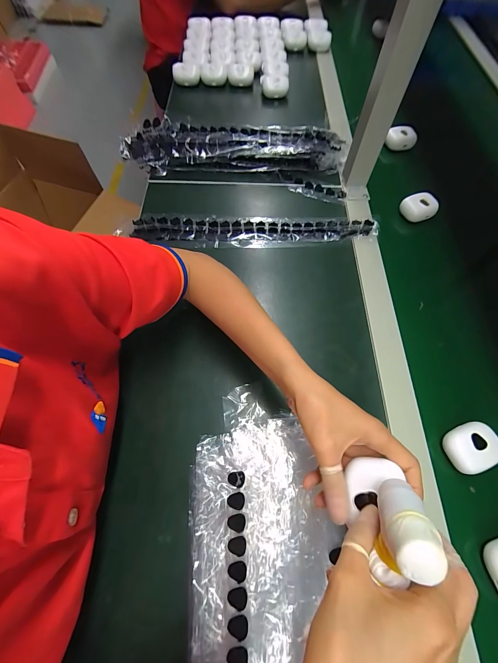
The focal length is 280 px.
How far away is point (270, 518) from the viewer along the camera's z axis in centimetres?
27.5

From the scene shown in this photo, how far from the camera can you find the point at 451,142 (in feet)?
3.059

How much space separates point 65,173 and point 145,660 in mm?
1221

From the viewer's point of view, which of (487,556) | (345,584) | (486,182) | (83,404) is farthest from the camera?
(486,182)

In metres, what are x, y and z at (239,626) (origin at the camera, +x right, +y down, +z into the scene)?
(-0.008, 0.258, 0.237)

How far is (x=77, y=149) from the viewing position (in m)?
0.935

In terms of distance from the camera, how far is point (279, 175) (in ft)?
1.687

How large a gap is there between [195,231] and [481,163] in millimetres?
1095

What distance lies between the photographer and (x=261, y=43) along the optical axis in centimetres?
77.6

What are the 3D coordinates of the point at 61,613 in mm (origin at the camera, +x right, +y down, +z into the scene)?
(-133, 201, 201)

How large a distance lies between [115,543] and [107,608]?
4.9 centimetres

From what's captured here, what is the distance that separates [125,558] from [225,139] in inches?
23.72

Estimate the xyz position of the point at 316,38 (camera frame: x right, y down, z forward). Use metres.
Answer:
(0.188, -0.800, 0.785)

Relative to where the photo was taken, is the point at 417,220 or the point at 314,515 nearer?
the point at 314,515

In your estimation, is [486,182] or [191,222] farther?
[486,182]

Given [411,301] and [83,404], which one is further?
[411,301]

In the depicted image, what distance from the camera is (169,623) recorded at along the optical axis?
0.819ft

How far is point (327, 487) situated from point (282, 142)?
1.766 ft

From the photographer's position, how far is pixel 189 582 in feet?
0.852

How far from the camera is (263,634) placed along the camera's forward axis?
9.25 inches

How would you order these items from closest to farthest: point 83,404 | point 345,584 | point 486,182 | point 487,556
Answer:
1. point 345,584
2. point 83,404
3. point 487,556
4. point 486,182

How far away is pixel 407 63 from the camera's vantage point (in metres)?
0.354

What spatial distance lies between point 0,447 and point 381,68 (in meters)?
0.581
